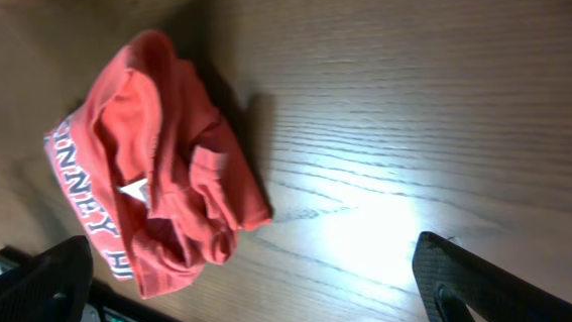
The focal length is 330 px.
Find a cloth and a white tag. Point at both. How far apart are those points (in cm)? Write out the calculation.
Cloth: pixel (146, 132), depth ≈ 22.3 cm
White tag: pixel (133, 189), depth ≈ 25.6 cm
Difference in the image plane ≈ 4.8 cm
Depth difference = 25.6 − 22.3 = 3.3 cm
Distance = √(difference in the image plane² + depth difference²) = √(4.8² + 3.3²) = 5.8 cm
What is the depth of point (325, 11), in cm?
20.8
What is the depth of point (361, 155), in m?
0.226
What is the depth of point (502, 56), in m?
0.172
